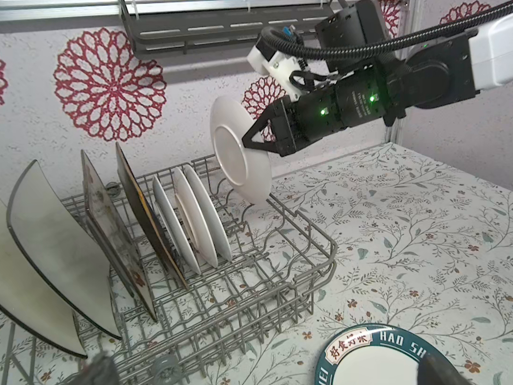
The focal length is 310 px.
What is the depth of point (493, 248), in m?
0.594
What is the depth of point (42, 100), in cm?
60.1
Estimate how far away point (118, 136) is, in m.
0.692
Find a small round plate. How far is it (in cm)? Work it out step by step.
Location: (218, 233)
Opposite edges: (190, 165), (228, 260)
Span in pixels = √((228 - 190)² + (260 - 165)²) = 102 px
Real span ≈ 16.2 cm
Depth = focal length × real span / span in pixels = 310 × 16.2 / 102 = 49.2 cm
